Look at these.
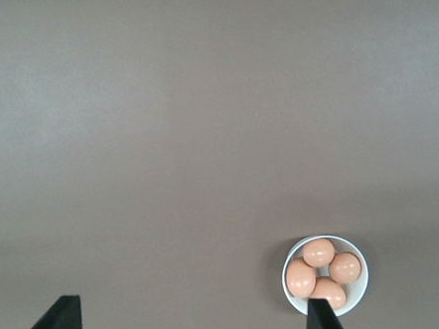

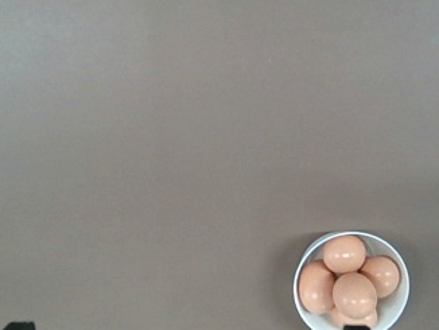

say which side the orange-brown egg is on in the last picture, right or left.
Right.
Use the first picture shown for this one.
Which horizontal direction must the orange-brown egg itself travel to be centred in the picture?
Left.
